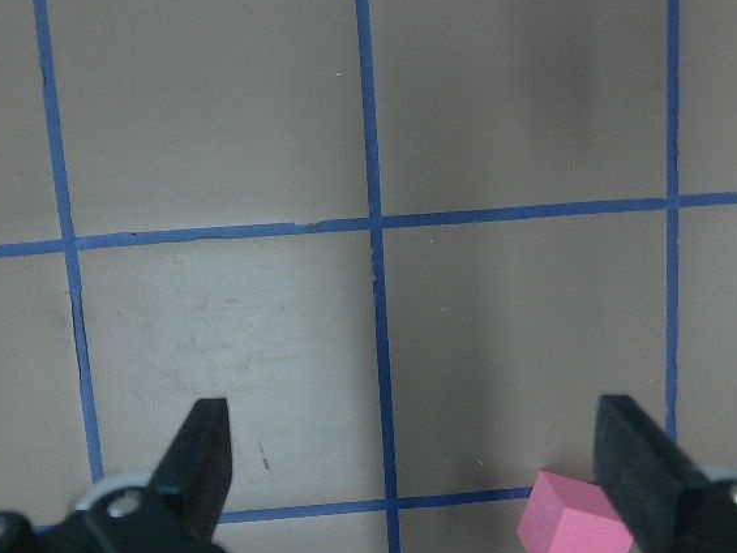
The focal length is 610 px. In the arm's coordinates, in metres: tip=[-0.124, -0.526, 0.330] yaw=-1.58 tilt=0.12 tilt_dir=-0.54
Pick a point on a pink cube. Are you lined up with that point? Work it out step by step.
Pink cube: at (574, 532)
Going straight down, the gripper lands at: (367, 270)
Gap right in the image: about 0.149 m
Gap up in the image: about -0.194 m
Image right, in the arm's axes = (cos(yaw), sin(yaw)) = (cos(-1.58), sin(-1.58)) = (-0.009, -1.000)
Image up, in the arm's axes = (-sin(yaw), cos(yaw)) = (1.000, -0.009)
Move = gap right * image right + gap up * image up = 0.149 * (-0.009, -1.000) + (-0.194) * (1.000, -0.009) = (-0.195, -0.147) m
Goal = tip + move = (-0.124, -0.526) + (-0.195, -0.147) = (-0.319, -0.673) m
Distance to move = sqrt((-0.195)^2 + (-0.147)^2) = 0.244 m
Lined up (within 0.02 m)? 0.244 >= 0.02, so no
